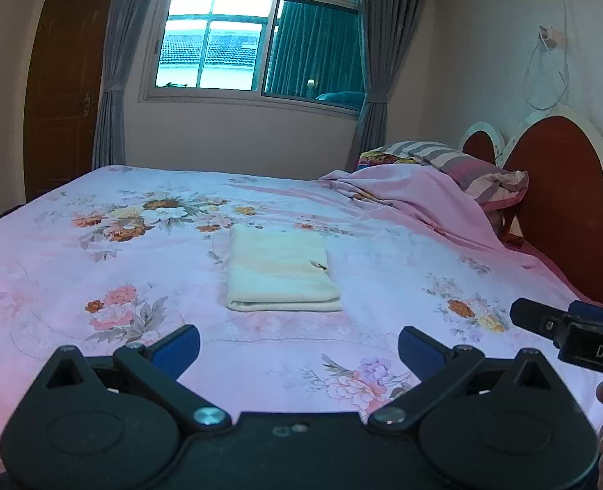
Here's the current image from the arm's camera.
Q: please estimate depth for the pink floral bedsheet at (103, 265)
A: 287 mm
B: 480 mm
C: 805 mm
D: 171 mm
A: B
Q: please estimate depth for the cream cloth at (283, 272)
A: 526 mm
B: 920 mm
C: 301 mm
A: A
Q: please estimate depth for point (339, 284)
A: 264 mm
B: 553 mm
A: B
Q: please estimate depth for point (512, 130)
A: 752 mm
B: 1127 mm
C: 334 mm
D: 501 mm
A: B
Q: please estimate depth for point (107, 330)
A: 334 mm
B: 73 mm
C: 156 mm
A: A
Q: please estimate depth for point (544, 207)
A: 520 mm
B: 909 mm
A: B
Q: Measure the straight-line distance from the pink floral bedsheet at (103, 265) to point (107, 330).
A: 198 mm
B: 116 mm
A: A
